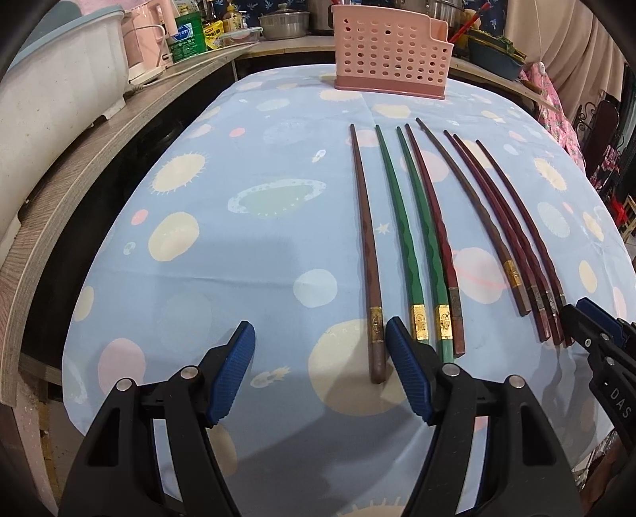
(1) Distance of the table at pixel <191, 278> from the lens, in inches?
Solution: 5.7
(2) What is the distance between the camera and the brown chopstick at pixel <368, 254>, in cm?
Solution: 14.6
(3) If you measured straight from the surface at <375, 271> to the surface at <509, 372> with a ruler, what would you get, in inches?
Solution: 4.2
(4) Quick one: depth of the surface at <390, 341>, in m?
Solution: 0.109
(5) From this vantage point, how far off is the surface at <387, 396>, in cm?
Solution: 10.3
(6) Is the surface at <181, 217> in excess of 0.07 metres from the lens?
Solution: yes
